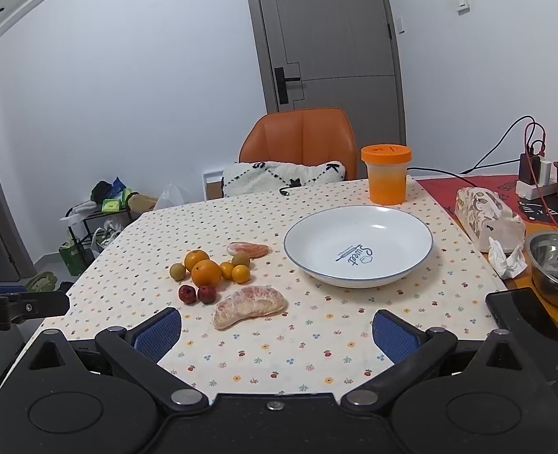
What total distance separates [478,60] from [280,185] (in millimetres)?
952

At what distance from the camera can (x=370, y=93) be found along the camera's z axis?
5.680 ft

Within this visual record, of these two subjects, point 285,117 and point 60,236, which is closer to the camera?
point 285,117

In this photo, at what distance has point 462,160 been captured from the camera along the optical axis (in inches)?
46.14

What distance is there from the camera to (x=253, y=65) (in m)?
1.678

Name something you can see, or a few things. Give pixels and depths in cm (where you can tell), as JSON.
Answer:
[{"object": "tissue pack", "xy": [487, 219], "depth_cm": 35.5}, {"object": "black phone", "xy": [528, 331]}, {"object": "empty white bowl", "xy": [359, 245], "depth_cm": 44.1}, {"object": "orange-lidded cup", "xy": [386, 174], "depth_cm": 54.4}]

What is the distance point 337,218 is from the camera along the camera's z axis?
486 mm

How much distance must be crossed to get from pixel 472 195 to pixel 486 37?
848 millimetres

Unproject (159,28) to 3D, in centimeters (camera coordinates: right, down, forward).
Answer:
(-77.9, -131.3, 153.9)

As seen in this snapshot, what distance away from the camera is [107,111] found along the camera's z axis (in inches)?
69.49

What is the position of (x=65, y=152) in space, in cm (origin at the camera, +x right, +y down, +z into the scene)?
(-167.8, -60.6, 186.8)

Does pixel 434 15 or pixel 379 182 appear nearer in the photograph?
pixel 379 182

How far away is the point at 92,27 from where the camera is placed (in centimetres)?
147.1

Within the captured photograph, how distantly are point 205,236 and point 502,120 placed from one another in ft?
3.503

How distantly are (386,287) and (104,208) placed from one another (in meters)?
2.009

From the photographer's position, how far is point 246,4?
1493mm

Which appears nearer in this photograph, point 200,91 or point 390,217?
point 390,217

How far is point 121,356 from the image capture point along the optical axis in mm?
68
